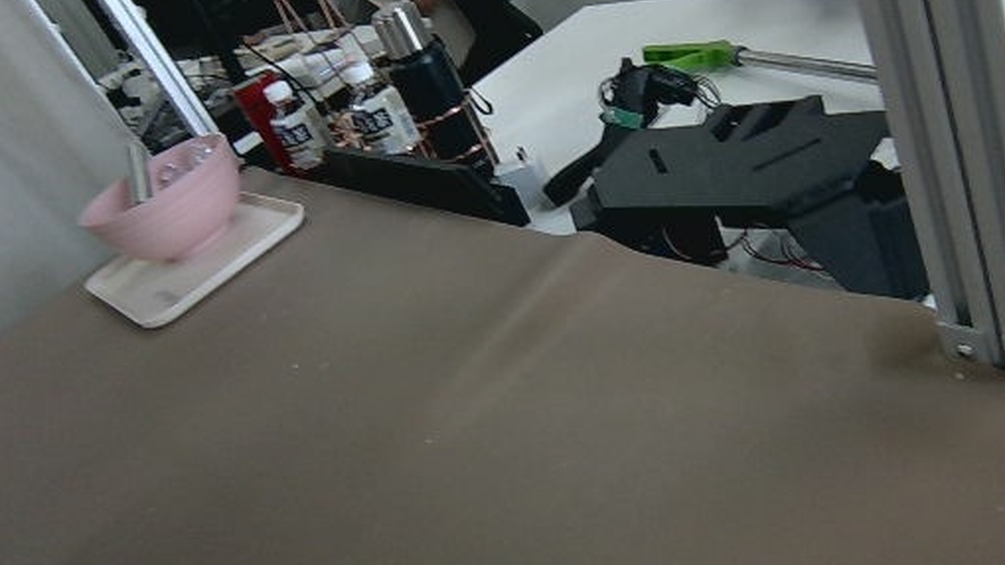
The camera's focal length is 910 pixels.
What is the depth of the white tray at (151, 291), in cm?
109.3
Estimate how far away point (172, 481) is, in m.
0.712
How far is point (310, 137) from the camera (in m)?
1.204
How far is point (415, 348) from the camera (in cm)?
72.0
